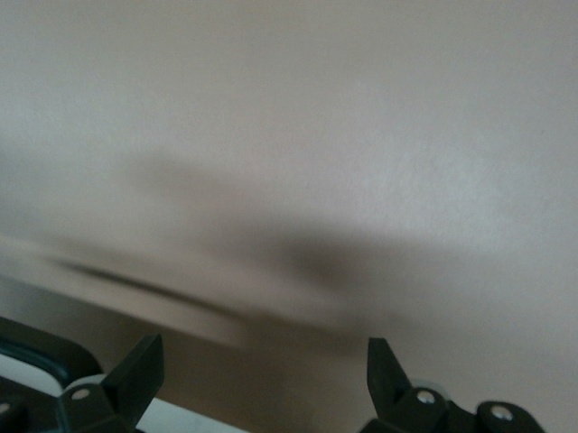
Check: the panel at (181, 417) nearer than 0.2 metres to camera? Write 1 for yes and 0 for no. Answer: 0
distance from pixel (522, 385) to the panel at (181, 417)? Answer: 0.251 metres.
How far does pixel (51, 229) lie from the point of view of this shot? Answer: 0.319 metres.
